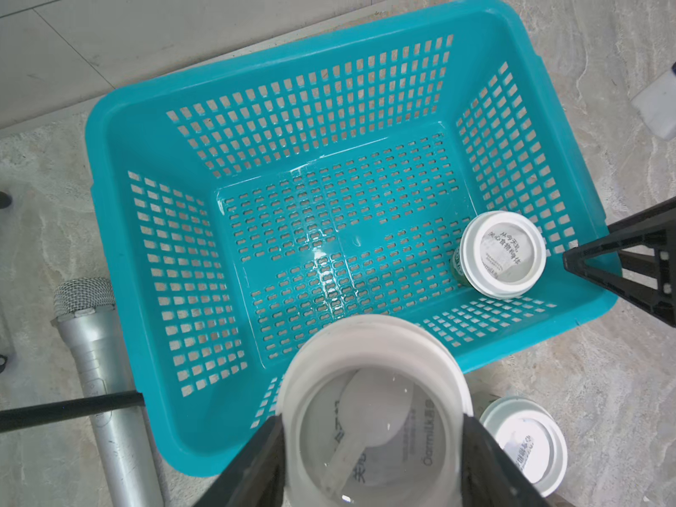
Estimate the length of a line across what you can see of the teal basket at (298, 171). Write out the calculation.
True span ≈ 34.8 cm
Opposite edges: (117, 299), (574, 140)
Span in pixels = √((574 - 117)² + (299 - 140)²) = 484 px
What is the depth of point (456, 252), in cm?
28.7
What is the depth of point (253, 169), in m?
0.297
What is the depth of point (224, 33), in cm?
32.2
